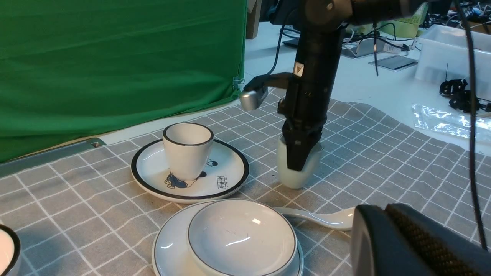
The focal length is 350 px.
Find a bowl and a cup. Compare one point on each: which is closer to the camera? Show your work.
Bowl: at (241, 234), depth ≈ 43.9 cm
Cup: at (188, 136), depth ≈ 54.8 cm
Comparison: 43.9 < 54.8
Closer to the camera: bowl
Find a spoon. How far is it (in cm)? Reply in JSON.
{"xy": [336, 220], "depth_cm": 51.8}
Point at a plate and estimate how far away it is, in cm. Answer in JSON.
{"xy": [220, 180], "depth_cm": 56.9}
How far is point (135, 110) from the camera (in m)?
0.70
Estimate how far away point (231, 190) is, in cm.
51.9
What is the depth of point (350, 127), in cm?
83.4
